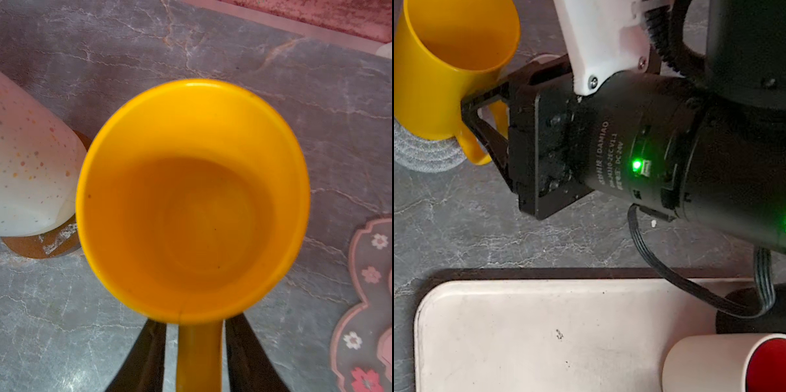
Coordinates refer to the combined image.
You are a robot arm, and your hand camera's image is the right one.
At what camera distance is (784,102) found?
6.32 inches

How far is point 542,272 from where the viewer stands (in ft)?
1.221

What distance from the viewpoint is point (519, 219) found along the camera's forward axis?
37.4 centimetres

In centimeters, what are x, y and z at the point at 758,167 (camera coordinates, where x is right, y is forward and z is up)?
(5.4, 18.2, 0.9)

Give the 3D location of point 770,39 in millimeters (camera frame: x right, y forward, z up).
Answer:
(47, 153, 42)

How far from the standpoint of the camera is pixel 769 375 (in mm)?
409

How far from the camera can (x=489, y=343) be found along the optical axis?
0.323 meters

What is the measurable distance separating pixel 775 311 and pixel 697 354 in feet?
0.248

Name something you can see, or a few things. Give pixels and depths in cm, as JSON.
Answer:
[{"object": "grey woven coaster", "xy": [401, 144], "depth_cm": 32.3}]

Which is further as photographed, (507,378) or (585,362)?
(585,362)

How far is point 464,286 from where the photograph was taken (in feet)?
1.035

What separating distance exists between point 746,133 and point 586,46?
7.6 centimetres

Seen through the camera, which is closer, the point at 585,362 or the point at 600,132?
the point at 600,132

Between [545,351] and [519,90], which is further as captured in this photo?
[545,351]

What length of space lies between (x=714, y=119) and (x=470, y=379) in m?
0.235

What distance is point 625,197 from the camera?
217mm

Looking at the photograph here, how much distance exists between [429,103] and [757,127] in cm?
19.8

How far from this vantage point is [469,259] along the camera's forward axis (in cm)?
33.6
